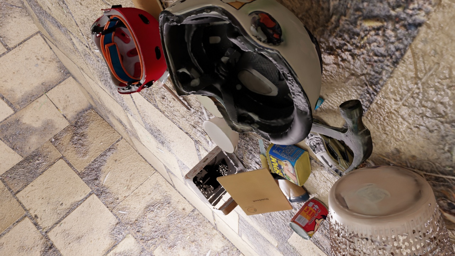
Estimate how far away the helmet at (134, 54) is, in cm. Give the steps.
Endpoints: (112, 5), (140, 91)
Actual span: about 22.6 cm
Span in the image = sqrt((140 - 112)^2 + (91 - 5)^2) = 90 px
Focal length: about 330 px
Distance from the camera = focal length * actual span / span in the image = 330 * 22.6 / 90 = 82.9 cm
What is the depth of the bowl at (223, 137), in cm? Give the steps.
Endpoints: (204, 121), (234, 151)
Actual span: about 12.0 cm
Span in the image = sqrt((234 - 204)^2 + (151 - 121)^2) = 42 px
Distance from the camera = focal length * actual span / span in the image = 330 * 12.0 / 42 = 94.3 cm
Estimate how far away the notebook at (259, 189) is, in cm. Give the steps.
Endpoints: (217, 178), (292, 208)
Actual span: about 22.7 cm
Span in the image = sqrt((292 - 217)^2 + (208 - 178)^2) = 81 px
Distance from the camera = focal length * actual span / span in the image = 330 * 22.7 / 81 = 92.5 cm
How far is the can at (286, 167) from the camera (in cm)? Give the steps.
Endpoints: (266, 150), (310, 172)
Actual span: about 11.8 cm
Span in the image = sqrt((310 - 266)^2 + (172 - 150)^2) = 49 px
Distance from the camera = focal length * actual span / span in the image = 330 * 11.8 / 49 = 79.5 cm
